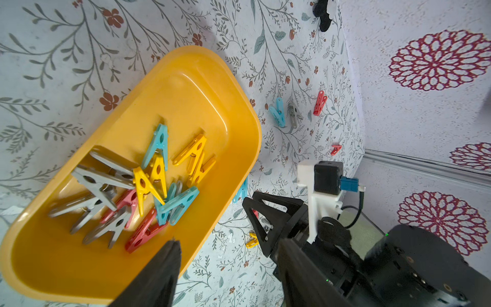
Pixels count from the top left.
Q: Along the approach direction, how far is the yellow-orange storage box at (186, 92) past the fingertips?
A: Roughly 16.8 centimetres.
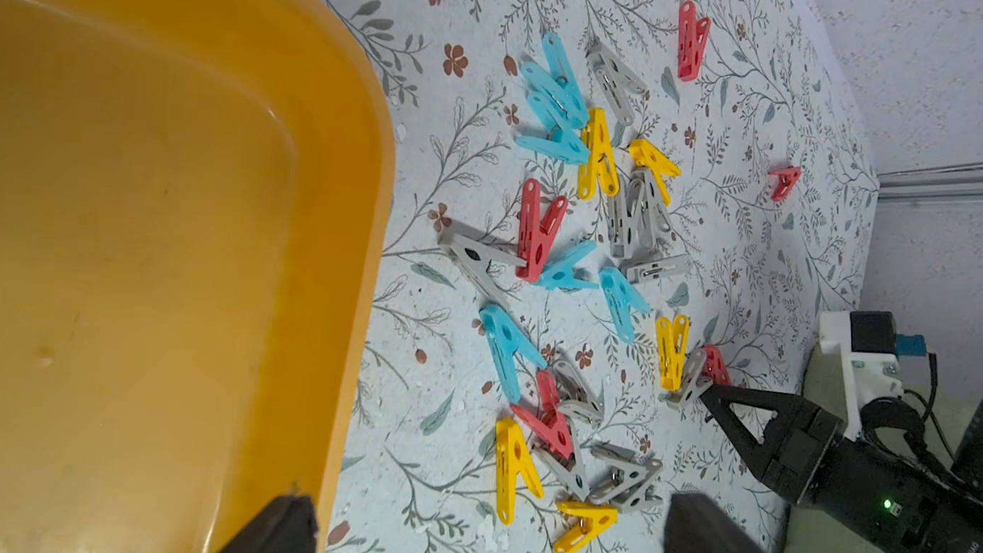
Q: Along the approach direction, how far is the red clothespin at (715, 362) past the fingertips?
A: Roughly 28.9 centimetres.
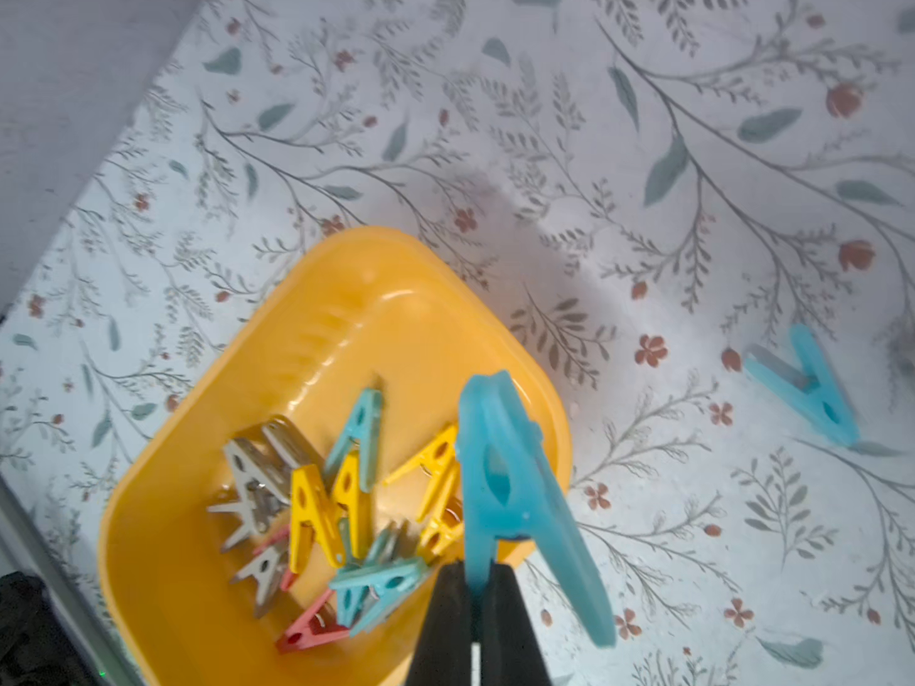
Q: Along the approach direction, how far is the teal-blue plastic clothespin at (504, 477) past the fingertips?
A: Roughly 0.6 centimetres.
